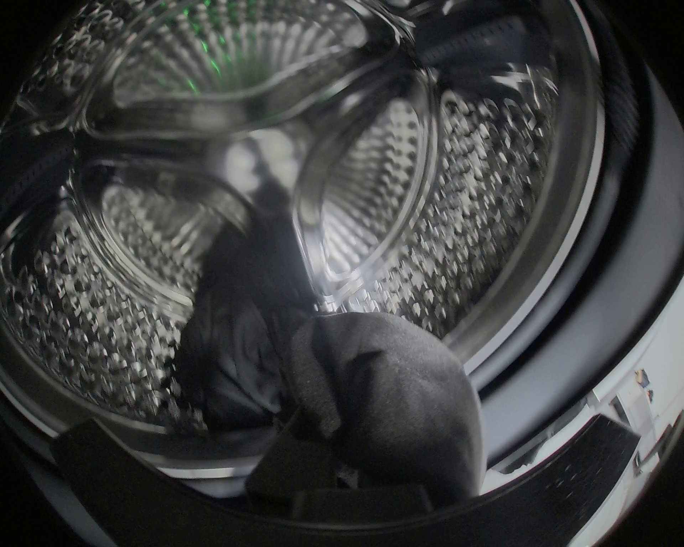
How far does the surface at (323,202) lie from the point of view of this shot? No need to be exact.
roughly 228 mm
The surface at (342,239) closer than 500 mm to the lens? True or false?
true
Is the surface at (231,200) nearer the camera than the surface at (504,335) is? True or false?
false
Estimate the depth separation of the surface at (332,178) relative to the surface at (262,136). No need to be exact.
roughly 67 mm
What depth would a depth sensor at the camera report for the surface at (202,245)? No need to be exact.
roughly 199 mm
